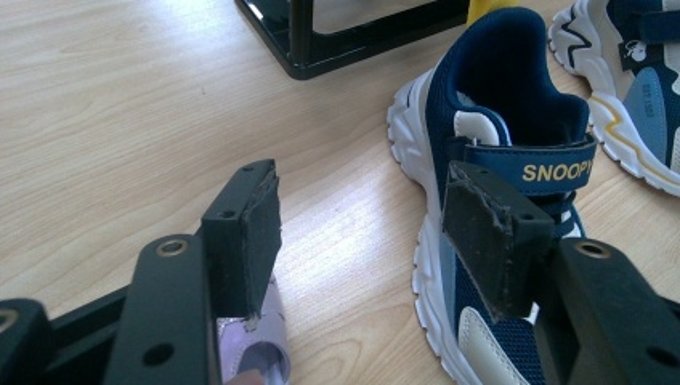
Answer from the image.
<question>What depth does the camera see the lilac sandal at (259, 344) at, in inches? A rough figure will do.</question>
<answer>The camera is 6 inches from the lilac sandal at (259, 344).</answer>
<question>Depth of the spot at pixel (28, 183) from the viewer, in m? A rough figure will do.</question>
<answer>Around 0.21 metres.</answer>
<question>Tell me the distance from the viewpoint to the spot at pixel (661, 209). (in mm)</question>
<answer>The camera is 259 millimetres from the spot at pixel (661, 209).</answer>
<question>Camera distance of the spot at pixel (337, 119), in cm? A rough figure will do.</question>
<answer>It's about 26 centimetres away.</answer>
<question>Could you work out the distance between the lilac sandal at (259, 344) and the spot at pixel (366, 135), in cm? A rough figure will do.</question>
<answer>About 17 centimetres apart.</answer>
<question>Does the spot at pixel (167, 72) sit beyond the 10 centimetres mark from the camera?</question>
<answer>Yes</answer>
